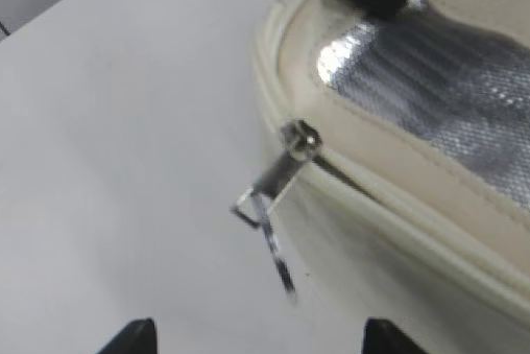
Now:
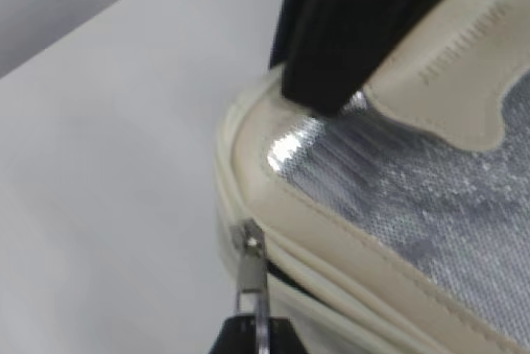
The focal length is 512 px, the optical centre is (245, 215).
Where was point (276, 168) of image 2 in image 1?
[326, 78]
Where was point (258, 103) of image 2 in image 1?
[306, 2]
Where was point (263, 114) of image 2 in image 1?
[312, 15]
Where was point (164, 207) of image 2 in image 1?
[199, 150]
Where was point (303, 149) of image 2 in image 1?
[355, 58]
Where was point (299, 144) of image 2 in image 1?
[351, 52]
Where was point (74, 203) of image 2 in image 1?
[107, 145]
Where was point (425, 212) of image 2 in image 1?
[496, 120]
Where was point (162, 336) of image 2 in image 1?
[195, 280]
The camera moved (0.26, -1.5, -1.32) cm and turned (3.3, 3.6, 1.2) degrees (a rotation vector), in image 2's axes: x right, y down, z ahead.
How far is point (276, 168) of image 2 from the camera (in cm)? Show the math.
Match in image 1: (326, 78)
Lens distortion: small
With the camera's turn undone = (326, 78) rotated by (-3.3, -3.6, -1.2) degrees = (290, 109)
Shift in y = 109 - 168 = -59 px
Pixels from centre = 109 - 215 = -106 px
Depth = (focal length * move down - pixels from centre * move ahead) / shift = (512 * (-1.5) - (-106) * (-1.32)) / (-59) = (-768 - 139.92) / (-59) = -907.92 / (-59) = 15.4 cm
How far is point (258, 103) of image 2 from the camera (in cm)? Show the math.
Match in image 1: (306, 2)
Lens distortion: small
With the camera's turn undone = (306, 2) rotated by (-3.3, -3.6, -1.2) degrees = (269, 36)
Shift in y = 36 - 103 = -67 px
Pixels from centre = 36 - 215 = -179 px
Depth = (focal length * move down - pixels from centre * move ahead) / shift = (512 * (-1.5) - (-179) * (-1.32)) / (-67) = (-768 - 236.28) / (-67) = -1004.28 / (-67) = 15.0 cm
